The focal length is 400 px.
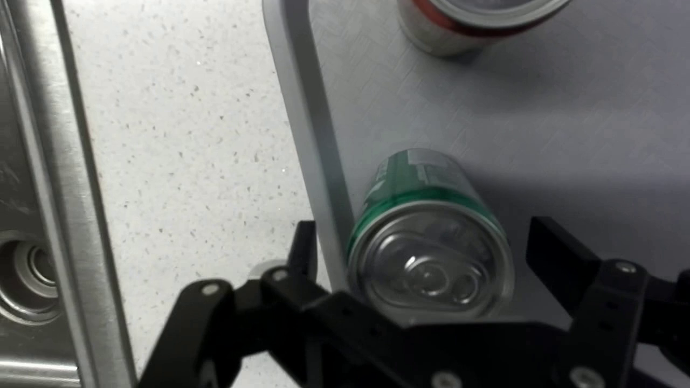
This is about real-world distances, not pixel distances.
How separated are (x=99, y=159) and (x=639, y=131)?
31.7 cm

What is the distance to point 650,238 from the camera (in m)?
0.22

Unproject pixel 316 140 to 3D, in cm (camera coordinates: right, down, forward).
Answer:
(-1.8, -3.2, 23.2)

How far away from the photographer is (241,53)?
224 mm

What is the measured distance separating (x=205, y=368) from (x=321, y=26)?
18.3 centimetres

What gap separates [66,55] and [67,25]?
0.68 inches

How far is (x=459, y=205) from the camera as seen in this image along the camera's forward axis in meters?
0.13

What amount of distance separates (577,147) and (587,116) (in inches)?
0.67

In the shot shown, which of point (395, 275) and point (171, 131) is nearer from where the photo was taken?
point (395, 275)

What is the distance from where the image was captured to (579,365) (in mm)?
71

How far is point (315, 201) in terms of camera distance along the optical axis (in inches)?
9.51

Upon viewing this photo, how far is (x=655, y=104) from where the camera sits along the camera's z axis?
0.677ft

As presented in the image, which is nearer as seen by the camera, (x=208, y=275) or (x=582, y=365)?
(x=582, y=365)

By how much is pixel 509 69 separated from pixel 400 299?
144mm

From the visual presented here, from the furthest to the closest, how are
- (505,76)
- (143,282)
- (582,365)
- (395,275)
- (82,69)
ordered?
(143,282)
(82,69)
(505,76)
(395,275)
(582,365)

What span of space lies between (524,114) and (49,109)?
0.28 m

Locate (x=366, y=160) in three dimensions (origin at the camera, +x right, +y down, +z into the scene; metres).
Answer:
(0.011, -0.020, 0.232)

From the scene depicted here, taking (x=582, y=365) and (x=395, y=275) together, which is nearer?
(x=582, y=365)

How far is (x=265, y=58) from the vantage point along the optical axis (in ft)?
0.73

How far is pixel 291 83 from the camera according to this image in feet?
0.74

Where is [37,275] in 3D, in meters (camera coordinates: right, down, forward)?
(-0.344, 0.089, 0.439)

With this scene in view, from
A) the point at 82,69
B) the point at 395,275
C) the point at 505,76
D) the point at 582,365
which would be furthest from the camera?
the point at 82,69

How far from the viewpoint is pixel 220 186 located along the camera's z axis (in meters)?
0.25
